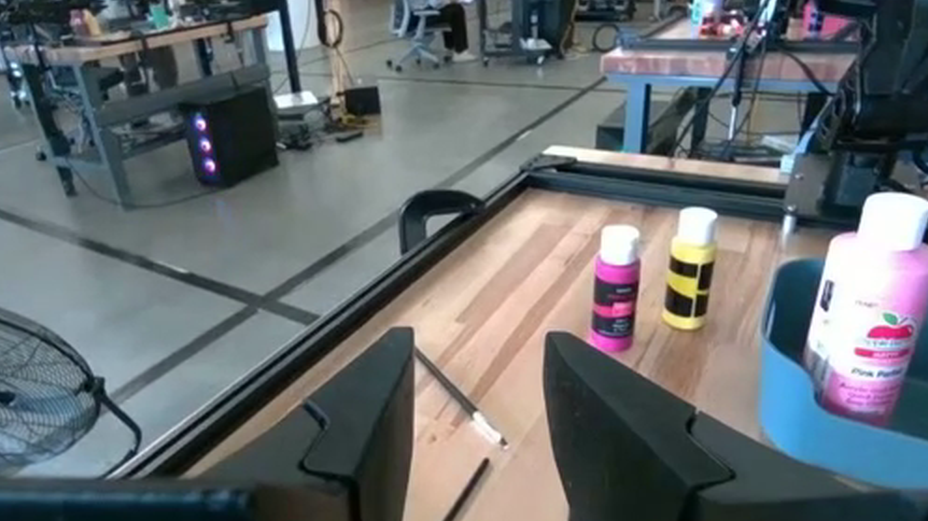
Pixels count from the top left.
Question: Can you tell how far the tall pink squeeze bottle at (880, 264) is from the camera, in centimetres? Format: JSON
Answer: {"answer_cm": 30.6}

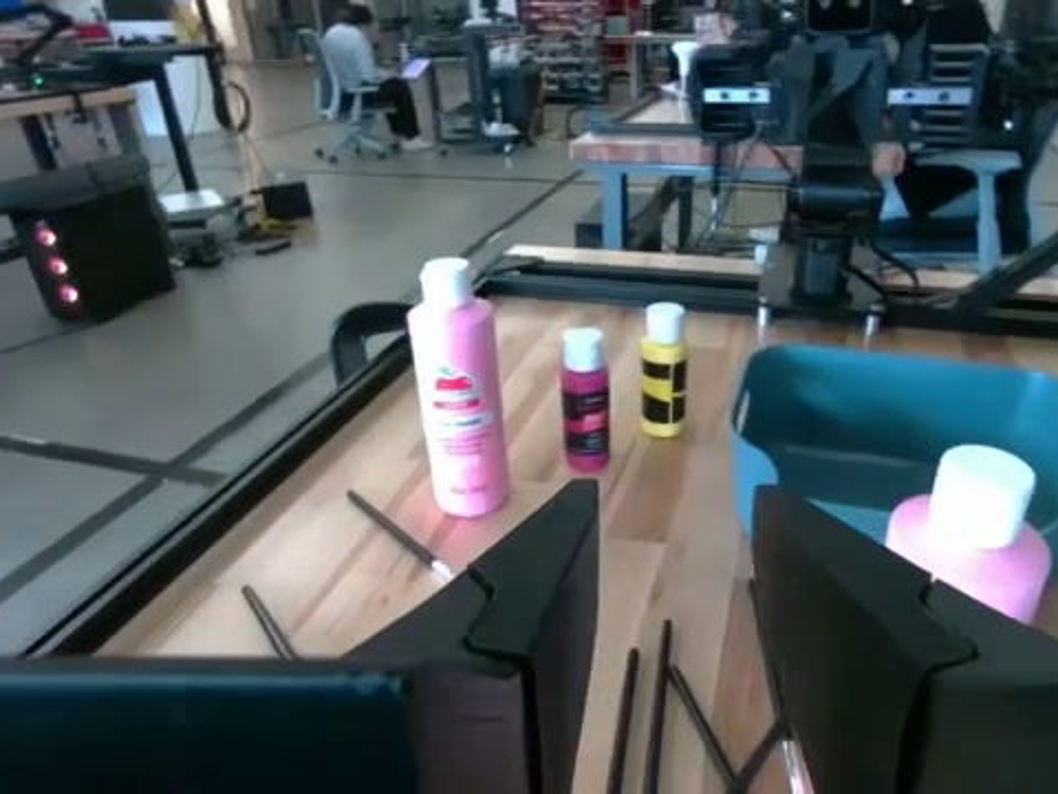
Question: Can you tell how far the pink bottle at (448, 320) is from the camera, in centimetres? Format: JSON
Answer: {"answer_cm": 40.2}

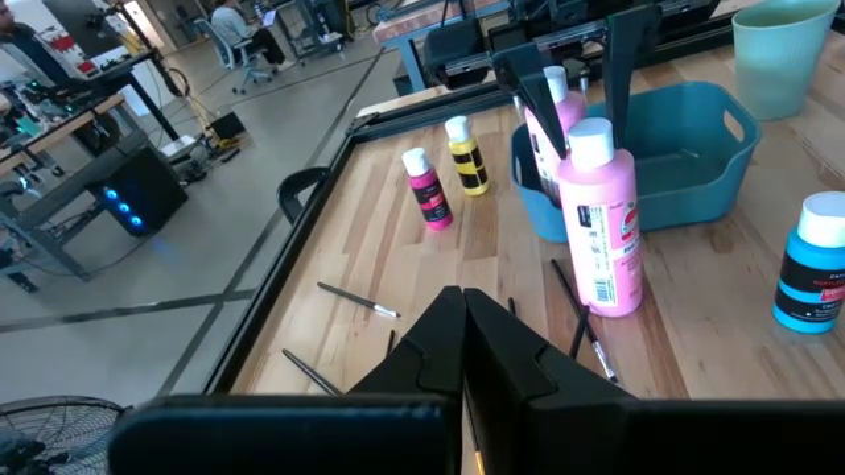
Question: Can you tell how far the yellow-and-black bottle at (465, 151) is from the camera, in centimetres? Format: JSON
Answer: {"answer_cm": 51.0}

